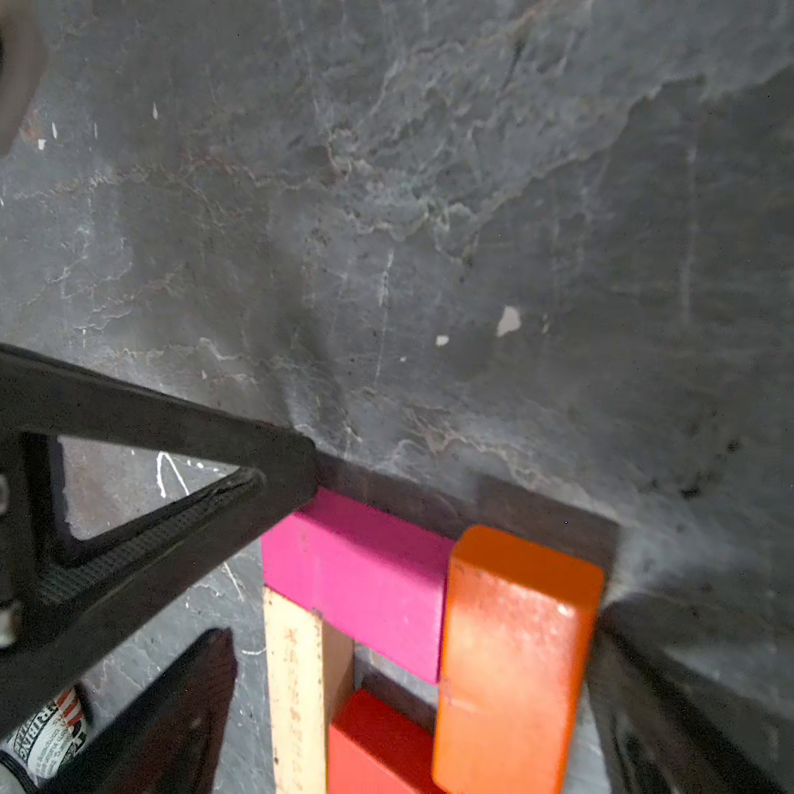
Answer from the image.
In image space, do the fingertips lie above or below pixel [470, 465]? Below
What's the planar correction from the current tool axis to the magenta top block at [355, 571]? 1.6 cm left and 0.3 cm up
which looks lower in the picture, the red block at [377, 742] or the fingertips The red block at [377, 742]
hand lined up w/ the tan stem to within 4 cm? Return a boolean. False
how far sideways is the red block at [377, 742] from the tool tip 1.2 cm left
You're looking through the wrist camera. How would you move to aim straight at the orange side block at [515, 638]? 1.9 cm right and 0.8 cm up
